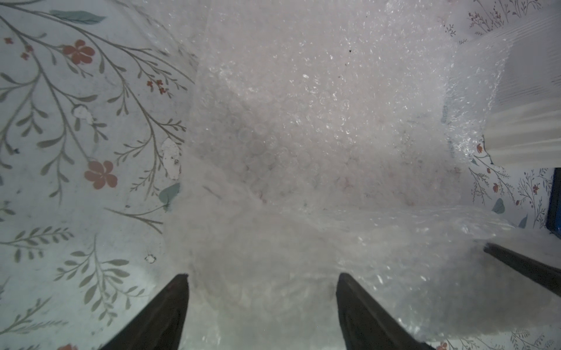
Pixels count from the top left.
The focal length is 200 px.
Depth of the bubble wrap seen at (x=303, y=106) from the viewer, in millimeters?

The distance from the camera to the bubble wrap seen at (x=303, y=106) is 165 mm.

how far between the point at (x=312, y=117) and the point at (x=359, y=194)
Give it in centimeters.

The vector from the point at (x=312, y=117) to the point at (x=359, y=194) has a length of 7.8 cm.

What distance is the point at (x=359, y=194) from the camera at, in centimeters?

The camera sees the point at (x=359, y=194) at a depth of 17.8 cm.

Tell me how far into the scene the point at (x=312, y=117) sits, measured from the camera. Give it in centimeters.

From where the picture was taken, the point at (x=312, y=117) is about 16.7 cm away.

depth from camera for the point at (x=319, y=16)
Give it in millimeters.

Seen from the camera, the point at (x=319, y=16) lies at a depth of 172 mm.

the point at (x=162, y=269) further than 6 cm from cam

Yes

